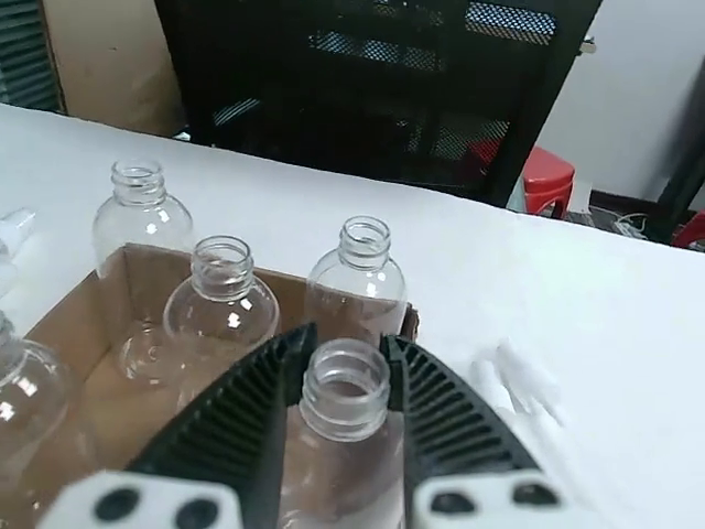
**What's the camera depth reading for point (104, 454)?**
248 millimetres

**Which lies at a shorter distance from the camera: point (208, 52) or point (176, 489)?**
Point (176, 489)

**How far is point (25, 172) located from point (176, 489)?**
493 millimetres

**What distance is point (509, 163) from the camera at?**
576 millimetres

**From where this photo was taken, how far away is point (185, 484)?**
76 millimetres

